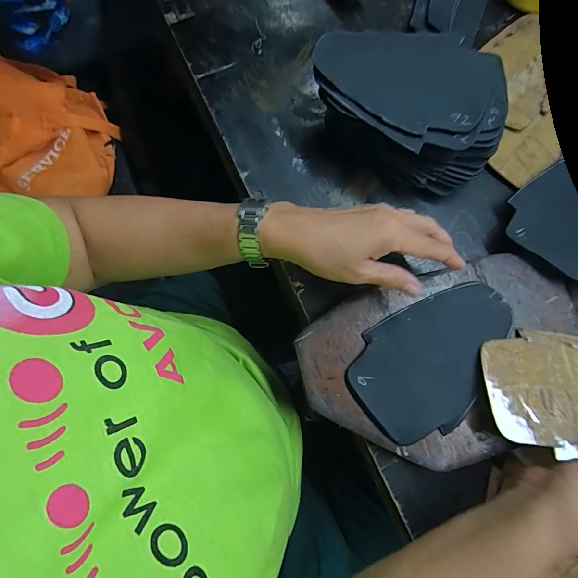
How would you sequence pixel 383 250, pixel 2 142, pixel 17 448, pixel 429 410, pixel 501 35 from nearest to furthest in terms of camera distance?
pixel 17 448 → pixel 383 250 → pixel 429 410 → pixel 501 35 → pixel 2 142

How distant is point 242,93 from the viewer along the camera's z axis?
403 mm

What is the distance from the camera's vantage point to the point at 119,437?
0.190 m

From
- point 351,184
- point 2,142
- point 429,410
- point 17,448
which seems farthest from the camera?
point 2,142

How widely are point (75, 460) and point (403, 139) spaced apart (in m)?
0.337

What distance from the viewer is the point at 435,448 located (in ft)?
1.031

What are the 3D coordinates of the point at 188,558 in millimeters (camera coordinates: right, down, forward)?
(-50, 133, 175)

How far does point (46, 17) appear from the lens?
0.543 metres

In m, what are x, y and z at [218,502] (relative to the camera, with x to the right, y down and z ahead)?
(-0.042, 0.128, 0.211)

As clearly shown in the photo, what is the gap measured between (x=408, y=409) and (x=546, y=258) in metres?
0.201

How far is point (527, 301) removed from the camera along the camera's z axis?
34.5 centimetres

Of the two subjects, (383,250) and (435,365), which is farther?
(435,365)

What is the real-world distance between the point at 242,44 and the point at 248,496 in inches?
18.07

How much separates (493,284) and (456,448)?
15.8cm

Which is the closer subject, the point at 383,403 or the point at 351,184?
the point at 383,403

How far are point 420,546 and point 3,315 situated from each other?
0.333 meters

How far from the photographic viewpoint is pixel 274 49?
0.418m

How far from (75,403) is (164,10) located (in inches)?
18.49

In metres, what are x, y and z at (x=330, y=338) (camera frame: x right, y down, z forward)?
(0.039, 0.046, 0.331)

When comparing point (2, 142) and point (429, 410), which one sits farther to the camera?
point (2, 142)

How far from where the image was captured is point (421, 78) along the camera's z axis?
316mm

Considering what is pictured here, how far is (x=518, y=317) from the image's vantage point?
340 mm

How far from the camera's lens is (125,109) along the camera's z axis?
758 mm
